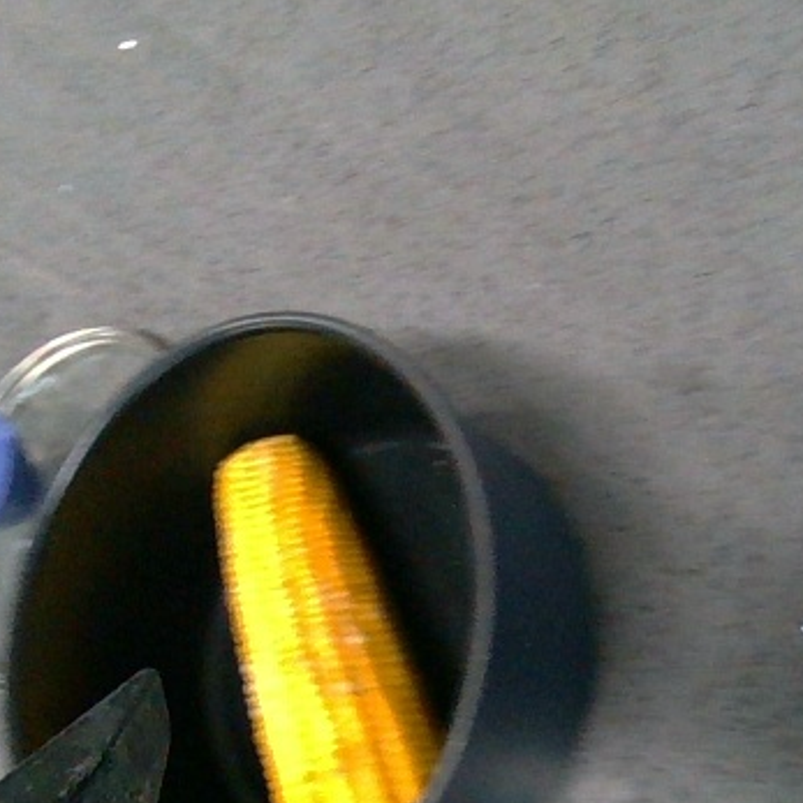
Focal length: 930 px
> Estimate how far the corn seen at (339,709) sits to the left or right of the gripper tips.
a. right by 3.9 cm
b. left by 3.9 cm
b
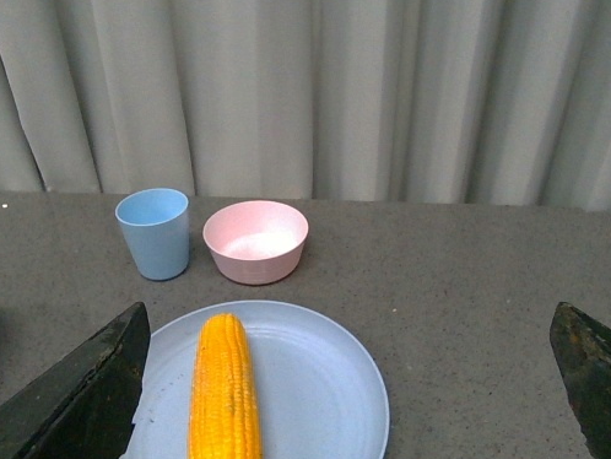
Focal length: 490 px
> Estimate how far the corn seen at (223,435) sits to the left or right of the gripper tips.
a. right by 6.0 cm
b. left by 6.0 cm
b
